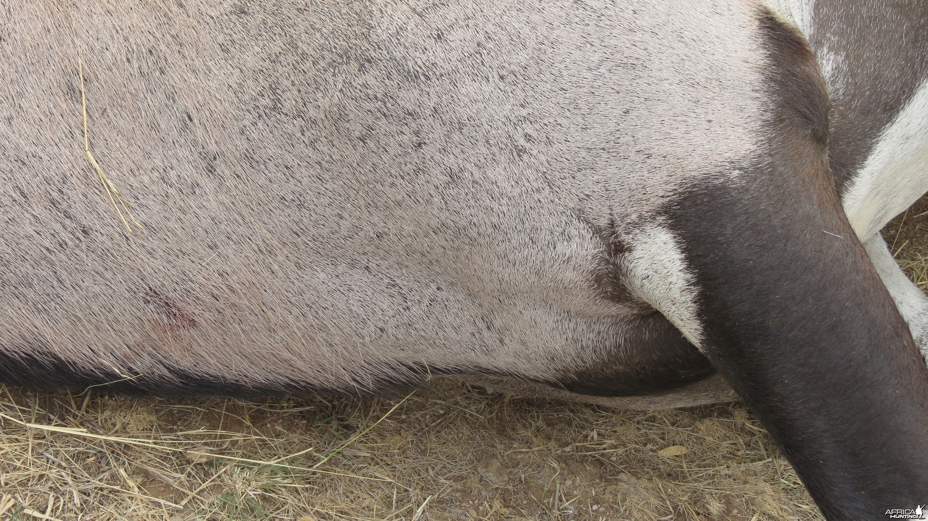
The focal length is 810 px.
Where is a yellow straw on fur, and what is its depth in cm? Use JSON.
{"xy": [98, 167], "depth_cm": 75.2}
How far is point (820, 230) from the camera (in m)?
0.713
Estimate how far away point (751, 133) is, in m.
0.719
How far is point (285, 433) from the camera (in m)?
0.981
